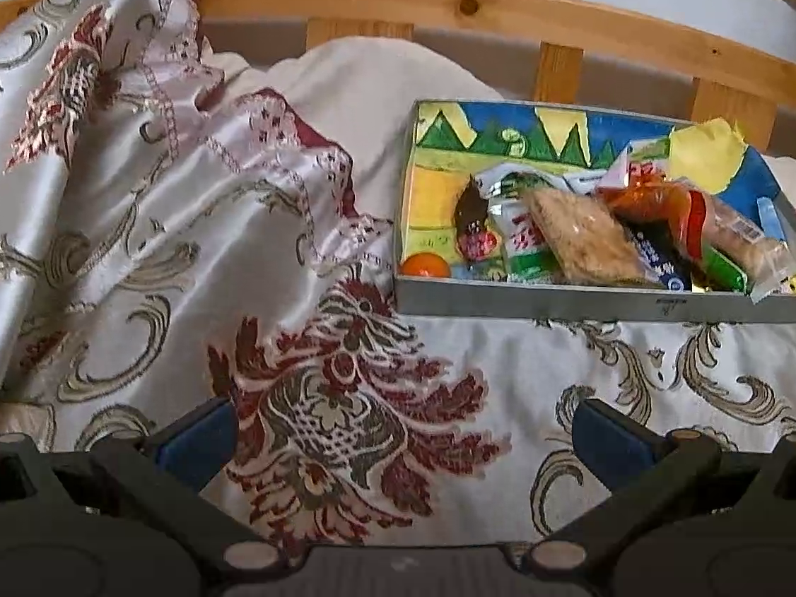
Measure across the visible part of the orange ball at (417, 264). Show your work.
Physical size ≈ 3.2 cm
Edges: (401, 263), (449, 266)
Size in pixels = √((449 - 401)² + (266 - 263)²) = 48 px
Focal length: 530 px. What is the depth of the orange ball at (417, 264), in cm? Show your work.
Depth = focal length · physical size / size in pixels = 530 · 3.2 / 48 = 35.3 cm
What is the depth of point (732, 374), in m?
0.287
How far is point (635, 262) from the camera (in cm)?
32.8
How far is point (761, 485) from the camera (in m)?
0.066
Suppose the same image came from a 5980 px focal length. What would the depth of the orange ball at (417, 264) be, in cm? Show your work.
Depth = focal length · physical size / size in pixels = 5980 · 3.2 / 48 = 398.7 cm
